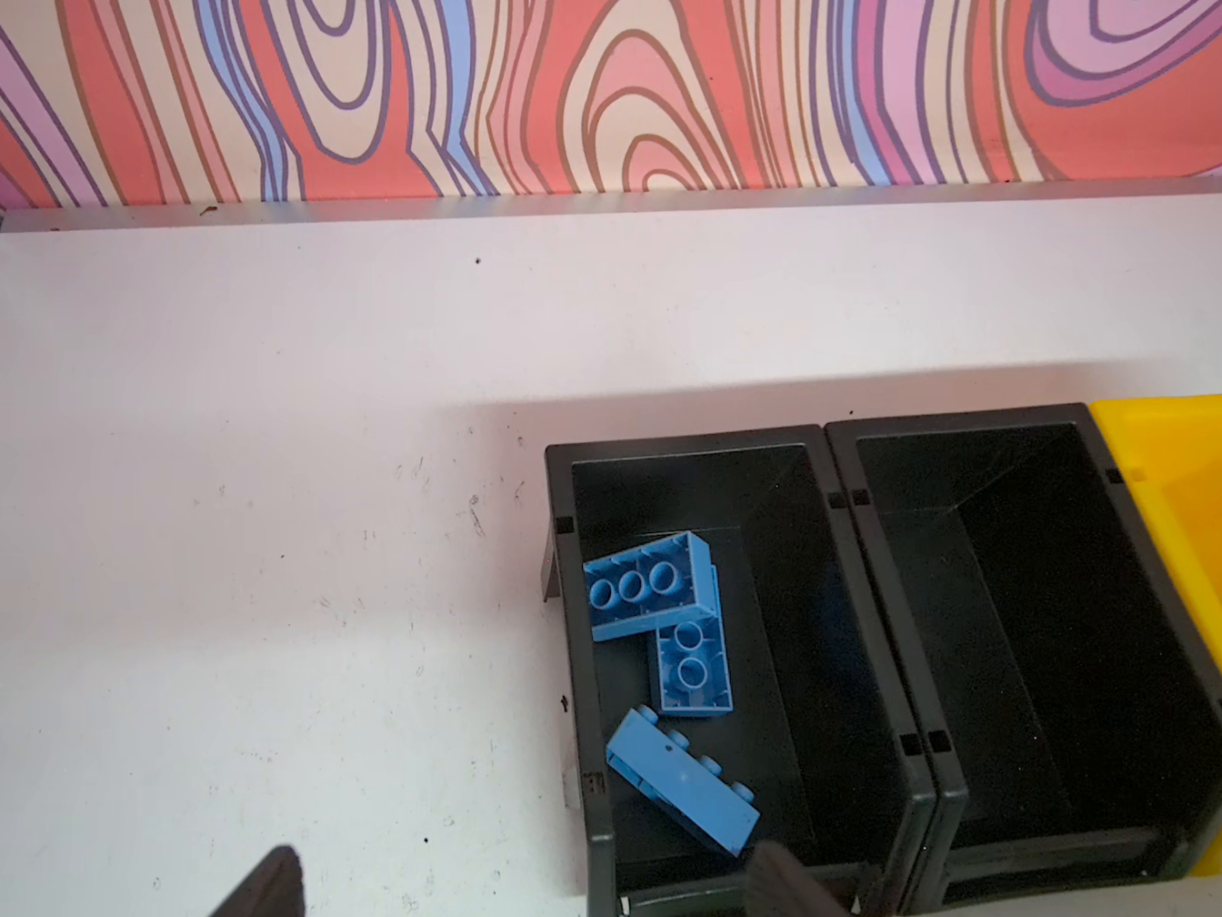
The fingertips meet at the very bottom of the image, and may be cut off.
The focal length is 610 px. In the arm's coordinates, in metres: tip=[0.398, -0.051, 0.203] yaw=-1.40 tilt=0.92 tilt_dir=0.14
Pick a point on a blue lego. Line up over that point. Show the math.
Blue lego: pixel (651, 760)
Spot straight below the gripper: (506, 866)
Error right in the image ≈ 0.059 m
Error up in the image ≈ 0.036 m
Image right, in the arm's axes = (cos(yaw), sin(yaw)) = (cos(-1.40), sin(-1.40)) = (0.170, -0.985)
Image up, in the arm's axes = (-sin(yaw), cos(yaw)) = (0.985, 0.170)
Move = error right · image right + error up · image up = 0.059 · (0.170, -0.985) + 0.036 · (0.985, 0.170) = (0.045, -0.052) m
Target = tip + move = (0.398, -0.051) + (0.045, -0.052) = (0.443, -0.103) m
Length of the move = √(0.045² + (-0.052)²) = 0.069 m
Lined up already (within 0.02 m)? 0.069 ≥ 0.02, so no
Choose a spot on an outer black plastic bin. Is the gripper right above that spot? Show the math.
Outer black plastic bin: pixel (1094, 752)
Spot straight below the gripper: (506, 866)
Error right in the image ≈ 0.257 m
Error up in the image ≈ 0.040 m
Image right, in the arm's axes = (cos(yaw), sin(yaw)) = (cos(-1.40), sin(-1.40)) = (0.170, -0.985)
Image up, in the arm's axes = (-sin(yaw), cos(yaw)) = (0.985, 0.170)
Move = error right · image right + error up · image up = 0.257 · (0.170, -0.985) + 0.040 · (0.985, 0.170) = (0.083, -0.246) m
Target = tip + move = (0.398, -0.051) + (0.083, -0.246) = (0.481, -0.297) m
Length of the move = √(0.083² + (-0.246)²) = 0.260 m
Lined up (within 0.02 m)? 0.260 ≥ 0.02, so no
